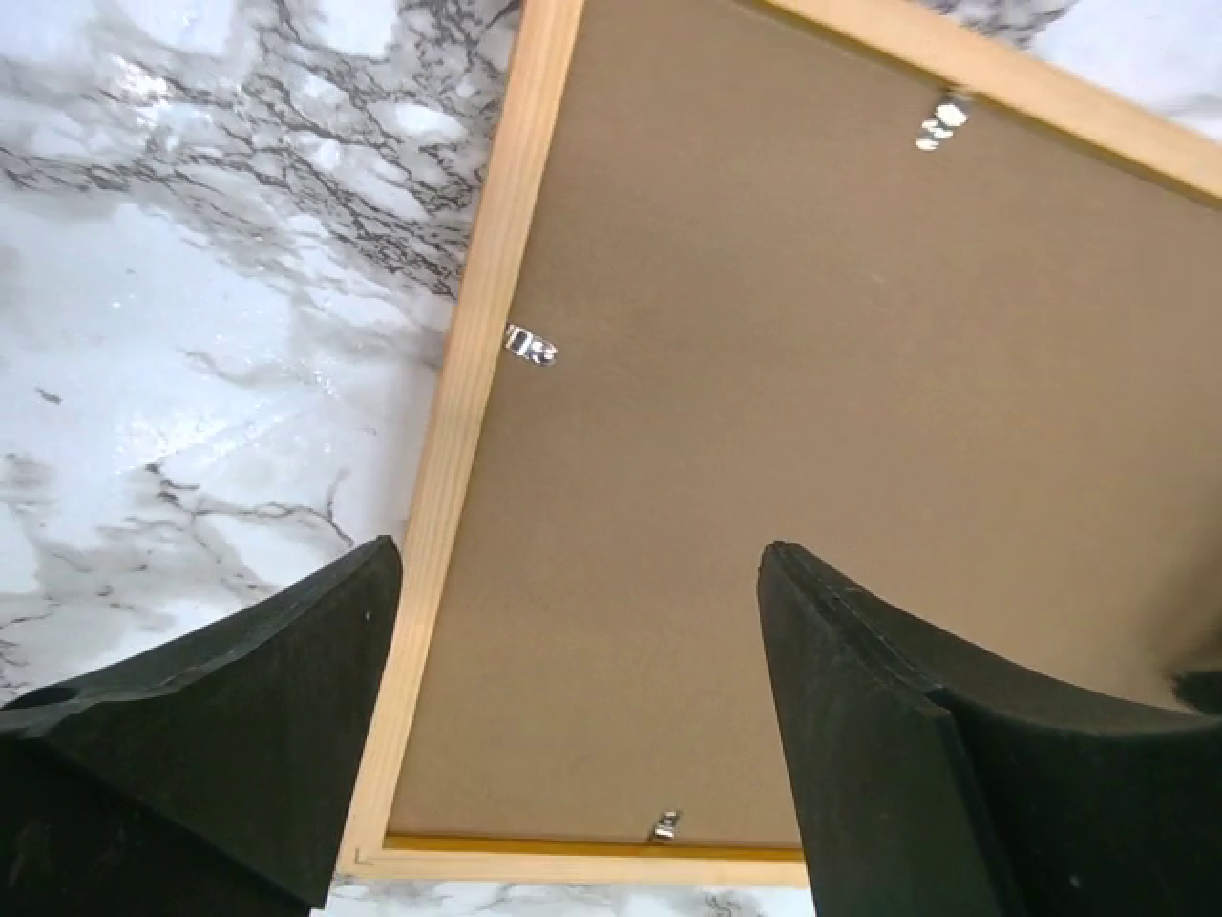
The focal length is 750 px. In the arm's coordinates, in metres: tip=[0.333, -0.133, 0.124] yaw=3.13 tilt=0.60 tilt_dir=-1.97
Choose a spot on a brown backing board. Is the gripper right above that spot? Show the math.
Brown backing board: at (930, 371)
Spot straight below the gripper: (521, 429)
Gap right in the picture ≈ 0.148 m
Gap up in the picture ≈ 0.011 m
Picture right, in the arm's axes = (cos(yaw), sin(yaw)) = (cos(3.13), sin(3.13)) = (-1.000, 0.012)
Picture up, in the arm's axes = (-sin(yaw), cos(yaw)) = (-0.012, -1.000)
Move = gap right · picture right + gap up · picture up = 0.148 · (-1.000, 0.012) + 0.011 · (-0.012, -1.000) = (-0.148, -0.009) m
Goal = tip + move = (0.333, -0.133) + (-0.148, -0.009) = (0.185, -0.142) m
Distance to move = √((-0.148)² + (-0.009)²) = 0.148 m
Lined up (within 0.02 m)? 0.148 ≥ 0.02, so no
